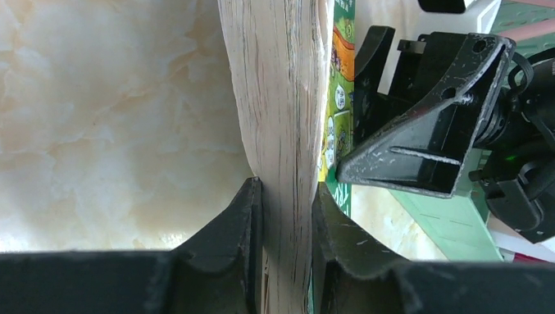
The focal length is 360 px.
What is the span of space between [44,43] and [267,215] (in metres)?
0.125

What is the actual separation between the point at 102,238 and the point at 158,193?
3.6cm

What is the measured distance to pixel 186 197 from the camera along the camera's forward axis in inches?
8.60

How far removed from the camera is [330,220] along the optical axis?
0.099 metres

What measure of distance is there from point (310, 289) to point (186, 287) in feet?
0.304

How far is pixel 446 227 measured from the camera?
42.9 cm

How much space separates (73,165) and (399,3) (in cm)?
34.2

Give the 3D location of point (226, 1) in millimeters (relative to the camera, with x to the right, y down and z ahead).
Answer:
(-19, -59, 133)

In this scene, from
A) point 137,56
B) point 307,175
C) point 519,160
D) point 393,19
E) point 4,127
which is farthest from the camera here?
point 393,19

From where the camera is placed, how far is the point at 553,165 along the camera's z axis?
0.261 metres

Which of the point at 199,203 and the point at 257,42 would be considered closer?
the point at 257,42

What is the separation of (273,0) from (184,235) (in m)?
0.153

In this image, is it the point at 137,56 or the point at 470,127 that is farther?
the point at 470,127

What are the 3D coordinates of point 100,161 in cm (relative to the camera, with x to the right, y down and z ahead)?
(-8.9, 0.2, 18.0)

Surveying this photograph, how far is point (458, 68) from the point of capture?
0.666ft

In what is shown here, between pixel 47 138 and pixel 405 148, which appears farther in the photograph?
pixel 405 148

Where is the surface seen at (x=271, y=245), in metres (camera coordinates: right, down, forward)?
(-0.002, 0.032, 0.132)

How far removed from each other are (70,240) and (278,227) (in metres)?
0.113

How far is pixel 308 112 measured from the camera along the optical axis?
0.400ft

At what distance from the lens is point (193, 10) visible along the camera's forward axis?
8.02 inches

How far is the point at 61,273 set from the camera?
3.4cm

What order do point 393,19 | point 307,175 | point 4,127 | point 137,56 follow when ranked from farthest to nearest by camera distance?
1. point 393,19
2. point 137,56
3. point 4,127
4. point 307,175

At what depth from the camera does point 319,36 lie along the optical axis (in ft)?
0.388
